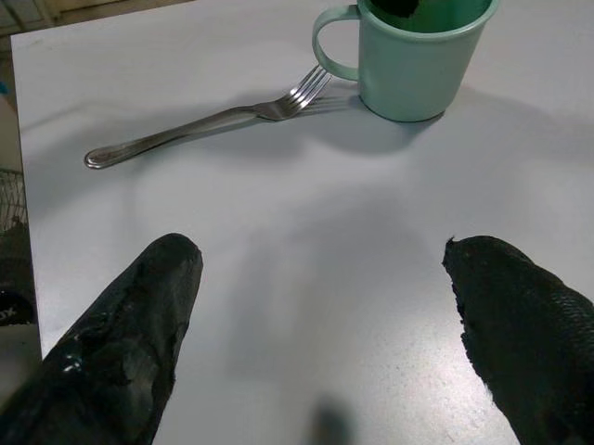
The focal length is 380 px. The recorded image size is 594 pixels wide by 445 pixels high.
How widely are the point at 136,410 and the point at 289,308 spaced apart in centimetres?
13.2

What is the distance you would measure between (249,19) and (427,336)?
1.084 feet

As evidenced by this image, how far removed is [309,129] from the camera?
0.268 meters

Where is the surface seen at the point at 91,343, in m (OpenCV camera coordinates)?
(-0.033, 0.020, 0.061)

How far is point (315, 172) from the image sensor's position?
24.4cm

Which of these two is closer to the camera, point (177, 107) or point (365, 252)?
point (365, 252)

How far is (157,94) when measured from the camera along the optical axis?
300 mm

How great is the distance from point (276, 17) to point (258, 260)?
27.0cm

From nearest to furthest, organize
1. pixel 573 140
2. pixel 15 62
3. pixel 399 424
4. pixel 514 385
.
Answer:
pixel 514 385
pixel 399 424
pixel 573 140
pixel 15 62

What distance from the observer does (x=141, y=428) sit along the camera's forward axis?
65 mm

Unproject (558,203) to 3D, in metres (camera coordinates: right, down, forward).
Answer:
(0.154, -0.009, 0.220)

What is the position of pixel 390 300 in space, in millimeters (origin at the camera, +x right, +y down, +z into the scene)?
(48, 42, 193)

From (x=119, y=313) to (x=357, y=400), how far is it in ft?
0.440

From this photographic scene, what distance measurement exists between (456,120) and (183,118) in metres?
0.198

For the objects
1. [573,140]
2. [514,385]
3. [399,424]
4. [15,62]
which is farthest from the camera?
[15,62]

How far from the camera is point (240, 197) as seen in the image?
0.773 ft

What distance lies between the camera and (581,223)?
0.211 metres

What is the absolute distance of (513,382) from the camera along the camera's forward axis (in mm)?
74

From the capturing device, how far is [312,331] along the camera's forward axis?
0.609 ft

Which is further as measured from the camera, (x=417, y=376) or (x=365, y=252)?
(x=365, y=252)

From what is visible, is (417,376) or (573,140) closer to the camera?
(417,376)

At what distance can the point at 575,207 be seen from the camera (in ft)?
0.716

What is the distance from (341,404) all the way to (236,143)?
0.579 feet
